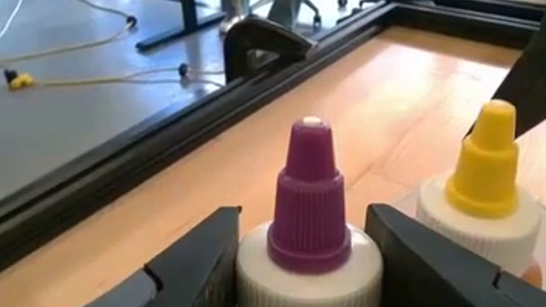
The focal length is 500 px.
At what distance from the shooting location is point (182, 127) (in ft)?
1.057

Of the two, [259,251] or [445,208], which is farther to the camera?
[445,208]

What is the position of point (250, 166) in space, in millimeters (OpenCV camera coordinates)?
(-14, 8, 305)

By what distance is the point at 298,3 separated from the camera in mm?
2550

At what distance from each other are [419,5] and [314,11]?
2.263 meters

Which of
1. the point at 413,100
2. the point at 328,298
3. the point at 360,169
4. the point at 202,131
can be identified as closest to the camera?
the point at 328,298

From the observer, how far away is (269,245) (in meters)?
0.091

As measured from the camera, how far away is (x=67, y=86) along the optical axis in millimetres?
2284

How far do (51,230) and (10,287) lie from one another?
0.037 m

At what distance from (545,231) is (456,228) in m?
0.165

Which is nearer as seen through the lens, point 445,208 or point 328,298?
point 328,298

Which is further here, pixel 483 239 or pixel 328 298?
pixel 483 239

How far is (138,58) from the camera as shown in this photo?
8.286ft

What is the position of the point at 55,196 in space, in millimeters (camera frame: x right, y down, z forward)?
(-117, 23, 262)

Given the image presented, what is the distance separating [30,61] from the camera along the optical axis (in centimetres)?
254.6

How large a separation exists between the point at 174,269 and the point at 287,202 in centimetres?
2.3

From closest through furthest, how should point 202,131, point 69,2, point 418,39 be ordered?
1. point 202,131
2. point 418,39
3. point 69,2

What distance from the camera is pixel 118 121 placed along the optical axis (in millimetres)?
1987

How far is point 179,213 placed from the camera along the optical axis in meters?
0.270

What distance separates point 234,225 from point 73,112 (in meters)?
2.147

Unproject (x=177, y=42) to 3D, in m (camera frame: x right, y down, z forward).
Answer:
(-0.522, -0.604, 2.694)

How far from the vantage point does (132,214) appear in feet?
0.881

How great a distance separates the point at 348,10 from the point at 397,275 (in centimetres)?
272.2
